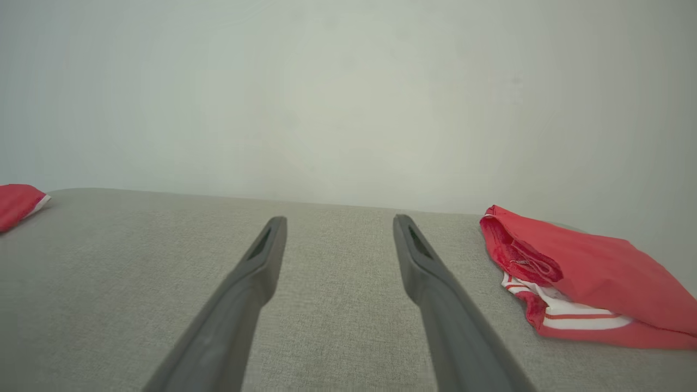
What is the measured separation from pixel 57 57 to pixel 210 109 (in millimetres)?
405

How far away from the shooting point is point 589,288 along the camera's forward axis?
230mm

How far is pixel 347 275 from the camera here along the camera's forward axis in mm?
285

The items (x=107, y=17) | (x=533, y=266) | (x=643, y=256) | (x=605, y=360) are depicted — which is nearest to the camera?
(x=605, y=360)

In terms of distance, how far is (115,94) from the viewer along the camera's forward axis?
60.2 centimetres

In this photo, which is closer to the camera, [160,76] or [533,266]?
[533,266]

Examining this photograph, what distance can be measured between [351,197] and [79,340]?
1.629 feet

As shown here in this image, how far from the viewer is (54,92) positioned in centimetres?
62.2

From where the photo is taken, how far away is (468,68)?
477mm

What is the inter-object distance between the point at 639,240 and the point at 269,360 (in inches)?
30.78

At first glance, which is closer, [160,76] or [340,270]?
[340,270]

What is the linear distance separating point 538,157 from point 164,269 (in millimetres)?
648

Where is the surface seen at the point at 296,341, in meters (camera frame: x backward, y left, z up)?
(-0.218, 0.043, -0.103)

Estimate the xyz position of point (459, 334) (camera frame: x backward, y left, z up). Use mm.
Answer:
(-65, -27, -29)

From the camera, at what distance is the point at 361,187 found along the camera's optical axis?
2.001 ft

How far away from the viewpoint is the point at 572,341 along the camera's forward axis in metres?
0.22

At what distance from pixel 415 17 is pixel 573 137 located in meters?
0.37

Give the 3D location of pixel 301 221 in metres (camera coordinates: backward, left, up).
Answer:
(-0.392, 0.069, -0.008)

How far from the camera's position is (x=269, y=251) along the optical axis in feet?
0.29

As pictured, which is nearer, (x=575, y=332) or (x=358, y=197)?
(x=575, y=332)

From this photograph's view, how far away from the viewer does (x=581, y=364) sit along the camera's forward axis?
0.673 feet

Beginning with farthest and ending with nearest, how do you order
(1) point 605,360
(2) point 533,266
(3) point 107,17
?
(3) point 107,17, (2) point 533,266, (1) point 605,360

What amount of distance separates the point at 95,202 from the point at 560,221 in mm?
903
